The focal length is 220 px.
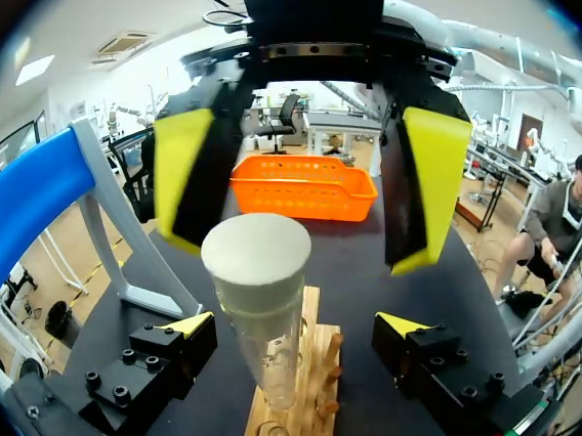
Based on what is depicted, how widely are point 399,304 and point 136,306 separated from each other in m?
0.394

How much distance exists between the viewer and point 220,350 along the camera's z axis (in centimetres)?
21.4

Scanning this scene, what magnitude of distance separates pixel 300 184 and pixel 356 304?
22.3 cm

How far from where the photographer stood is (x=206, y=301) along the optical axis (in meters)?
0.275

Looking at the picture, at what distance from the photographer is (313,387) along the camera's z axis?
6.53 inches

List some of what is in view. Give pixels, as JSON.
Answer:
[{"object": "tube", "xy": [267, 338]}, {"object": "stopper", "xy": [257, 252]}]

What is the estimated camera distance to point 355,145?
3.898 metres

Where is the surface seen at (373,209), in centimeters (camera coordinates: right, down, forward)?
(18.9, -2.2, 47.5)

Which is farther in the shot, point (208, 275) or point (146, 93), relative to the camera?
point (146, 93)

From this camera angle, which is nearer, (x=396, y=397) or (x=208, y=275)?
(x=396, y=397)

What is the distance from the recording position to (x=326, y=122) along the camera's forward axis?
1.640 metres

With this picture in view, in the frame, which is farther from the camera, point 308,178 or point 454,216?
point 454,216

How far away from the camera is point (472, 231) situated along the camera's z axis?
1629 millimetres

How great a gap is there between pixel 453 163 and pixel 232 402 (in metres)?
0.267

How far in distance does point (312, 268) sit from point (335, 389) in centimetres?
18.9

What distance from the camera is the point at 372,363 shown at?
0.641ft

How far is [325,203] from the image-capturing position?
40.7 cm

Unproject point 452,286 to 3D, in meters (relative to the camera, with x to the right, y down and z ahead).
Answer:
(0.271, 0.108, 0.277)
